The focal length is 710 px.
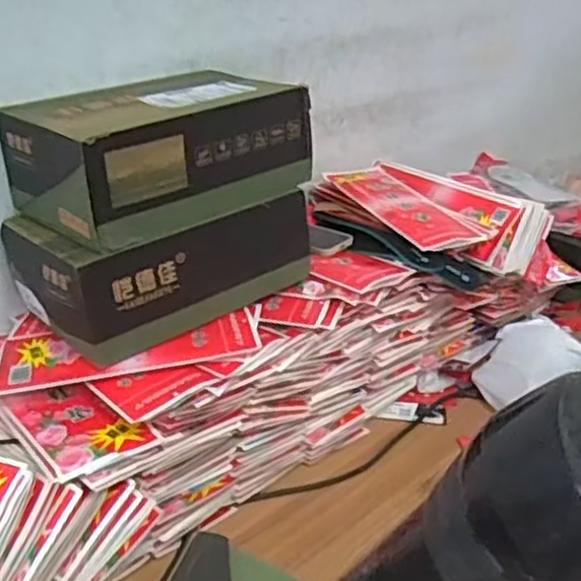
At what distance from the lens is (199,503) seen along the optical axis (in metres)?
0.84

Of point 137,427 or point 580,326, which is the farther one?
point 580,326

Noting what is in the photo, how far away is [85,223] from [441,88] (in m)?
0.93

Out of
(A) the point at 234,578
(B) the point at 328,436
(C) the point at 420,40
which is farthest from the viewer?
(C) the point at 420,40

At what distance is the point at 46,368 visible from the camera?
0.79m

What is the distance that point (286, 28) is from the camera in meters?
1.08

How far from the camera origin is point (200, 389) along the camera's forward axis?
0.78 m

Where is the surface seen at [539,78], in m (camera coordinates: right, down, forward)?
(0.584, -0.499, 1.651)

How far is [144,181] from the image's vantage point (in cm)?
75.0

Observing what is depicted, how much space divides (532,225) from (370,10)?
0.46 m

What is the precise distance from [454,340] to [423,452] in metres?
0.23

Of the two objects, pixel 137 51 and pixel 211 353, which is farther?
pixel 137 51

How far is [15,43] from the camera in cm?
82.6

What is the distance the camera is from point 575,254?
1336 millimetres

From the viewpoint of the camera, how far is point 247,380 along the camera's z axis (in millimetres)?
833

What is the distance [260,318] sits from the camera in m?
0.89

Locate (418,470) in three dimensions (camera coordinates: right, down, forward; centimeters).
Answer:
(17.2, 24.2, 96.0)

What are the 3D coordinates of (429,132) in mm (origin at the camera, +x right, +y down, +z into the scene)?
(291, -330, 1471)

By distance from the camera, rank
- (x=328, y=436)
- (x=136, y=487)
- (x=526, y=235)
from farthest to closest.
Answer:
(x=526, y=235) → (x=328, y=436) → (x=136, y=487)

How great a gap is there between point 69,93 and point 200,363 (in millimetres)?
383

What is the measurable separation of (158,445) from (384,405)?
1.338ft

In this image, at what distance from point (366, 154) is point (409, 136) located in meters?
0.16

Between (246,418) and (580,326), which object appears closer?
(246,418)
